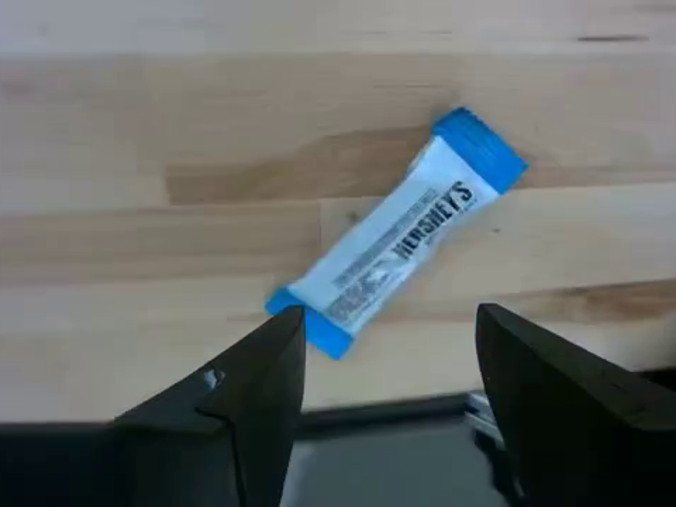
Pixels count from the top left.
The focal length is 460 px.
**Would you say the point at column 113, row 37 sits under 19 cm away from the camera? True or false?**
True

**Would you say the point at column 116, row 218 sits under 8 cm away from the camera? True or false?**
False

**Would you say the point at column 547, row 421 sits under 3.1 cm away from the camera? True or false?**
False

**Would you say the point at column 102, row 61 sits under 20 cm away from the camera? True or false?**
True

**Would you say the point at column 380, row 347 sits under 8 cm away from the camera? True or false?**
False

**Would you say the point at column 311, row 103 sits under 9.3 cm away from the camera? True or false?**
False

